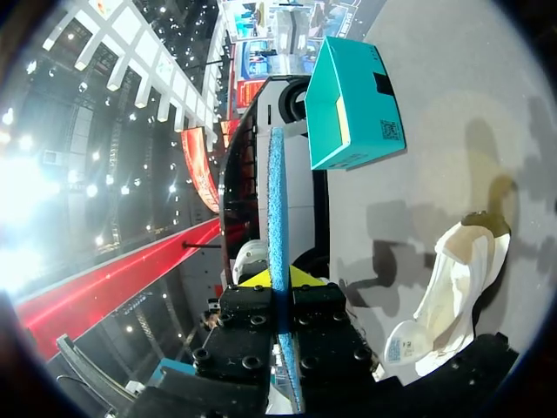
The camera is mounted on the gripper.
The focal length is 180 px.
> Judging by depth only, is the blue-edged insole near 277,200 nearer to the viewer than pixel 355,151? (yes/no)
Yes.
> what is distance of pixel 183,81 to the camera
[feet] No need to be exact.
17 feet.
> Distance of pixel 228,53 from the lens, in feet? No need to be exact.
19 feet.
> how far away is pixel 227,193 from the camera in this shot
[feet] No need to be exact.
9 feet.
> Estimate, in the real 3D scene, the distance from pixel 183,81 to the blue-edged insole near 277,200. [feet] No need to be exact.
25 feet.
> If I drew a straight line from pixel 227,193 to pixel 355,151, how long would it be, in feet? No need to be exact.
8 feet.
